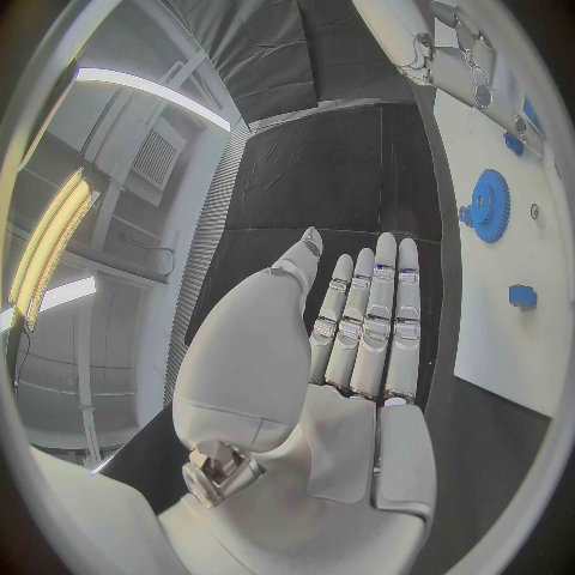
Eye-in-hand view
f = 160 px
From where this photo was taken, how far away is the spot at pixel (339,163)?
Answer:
71.8 centimetres
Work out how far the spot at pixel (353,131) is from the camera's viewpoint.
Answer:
70.5 centimetres
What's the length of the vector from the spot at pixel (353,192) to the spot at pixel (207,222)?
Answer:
115.4 centimetres
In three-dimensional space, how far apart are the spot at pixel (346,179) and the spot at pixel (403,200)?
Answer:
27.9 centimetres
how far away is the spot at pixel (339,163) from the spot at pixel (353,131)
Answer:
22.3 centimetres
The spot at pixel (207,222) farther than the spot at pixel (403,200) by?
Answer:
68.8 centimetres
